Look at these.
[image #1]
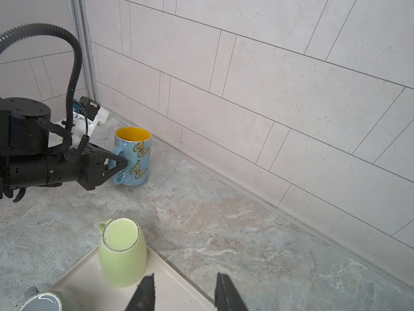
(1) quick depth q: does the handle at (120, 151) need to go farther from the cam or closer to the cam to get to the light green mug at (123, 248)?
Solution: Closer.
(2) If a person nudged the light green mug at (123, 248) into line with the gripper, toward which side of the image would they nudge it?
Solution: Right.
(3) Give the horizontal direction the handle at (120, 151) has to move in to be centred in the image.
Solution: Right.
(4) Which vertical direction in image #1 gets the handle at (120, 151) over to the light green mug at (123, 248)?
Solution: Down.
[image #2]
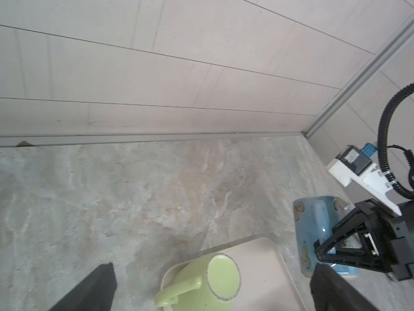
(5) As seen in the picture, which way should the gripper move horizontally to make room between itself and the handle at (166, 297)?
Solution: Right.
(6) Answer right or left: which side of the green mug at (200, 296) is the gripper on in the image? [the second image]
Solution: Right.
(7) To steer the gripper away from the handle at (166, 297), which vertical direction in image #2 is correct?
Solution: Up.
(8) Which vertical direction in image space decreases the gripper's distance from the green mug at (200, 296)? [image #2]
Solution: Down.
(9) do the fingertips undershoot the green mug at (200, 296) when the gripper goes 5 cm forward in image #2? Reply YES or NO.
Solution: YES.
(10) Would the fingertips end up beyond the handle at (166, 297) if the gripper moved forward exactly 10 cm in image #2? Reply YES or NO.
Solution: NO.
